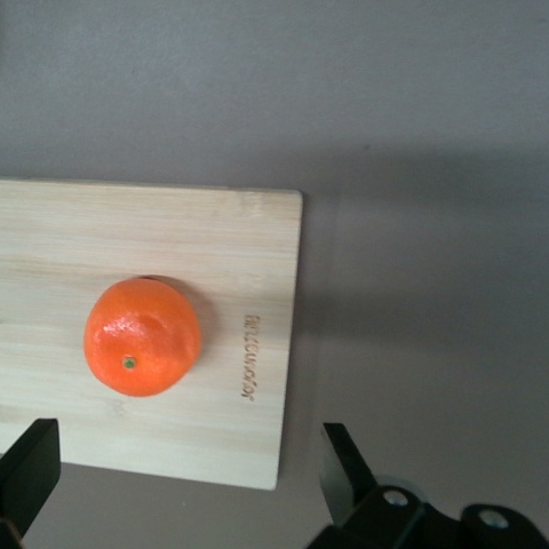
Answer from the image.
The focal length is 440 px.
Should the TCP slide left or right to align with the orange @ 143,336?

left

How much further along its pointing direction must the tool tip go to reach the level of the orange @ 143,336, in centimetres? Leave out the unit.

10.2

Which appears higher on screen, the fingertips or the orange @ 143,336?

the orange @ 143,336

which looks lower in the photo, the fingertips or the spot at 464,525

the spot at 464,525

